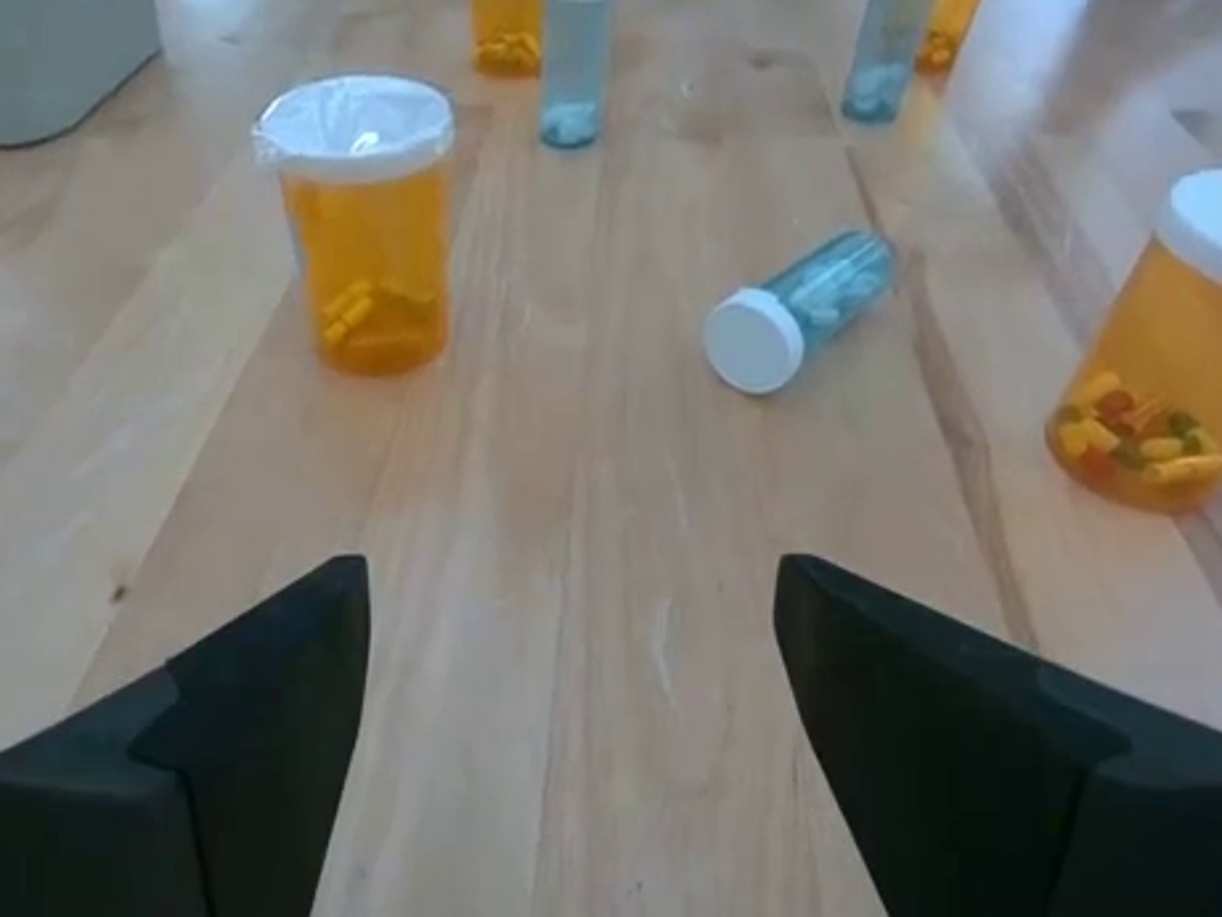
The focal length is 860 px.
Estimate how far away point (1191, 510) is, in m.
0.200
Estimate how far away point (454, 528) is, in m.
0.198
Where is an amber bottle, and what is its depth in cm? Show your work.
Location: (361, 215)
Opposite edges: (355, 75), (355, 372)
Span in the image = 372 - 75 = 297 px
Physical span ≈ 7.5 cm
Distance from the camera = focal length * physical span / span in the image = 860 * 7.5 / 297 = 21.7 cm
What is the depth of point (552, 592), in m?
0.185
